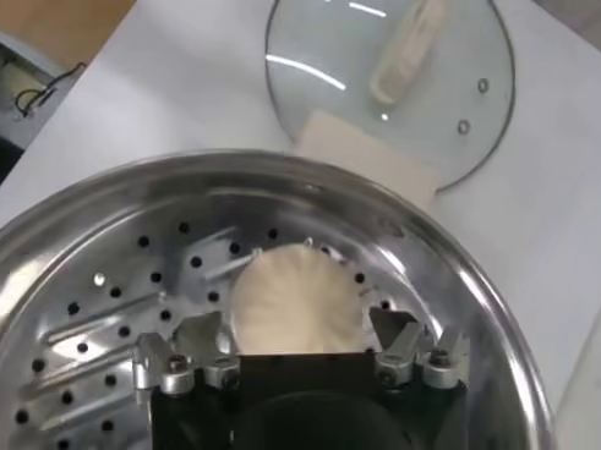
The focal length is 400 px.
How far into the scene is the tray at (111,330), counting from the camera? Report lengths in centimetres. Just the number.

23.0

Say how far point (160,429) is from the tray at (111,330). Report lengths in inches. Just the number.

4.8

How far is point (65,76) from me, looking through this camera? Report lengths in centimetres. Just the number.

89.1

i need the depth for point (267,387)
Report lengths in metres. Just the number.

0.144

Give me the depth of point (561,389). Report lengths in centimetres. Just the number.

44.5

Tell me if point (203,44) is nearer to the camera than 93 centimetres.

Yes

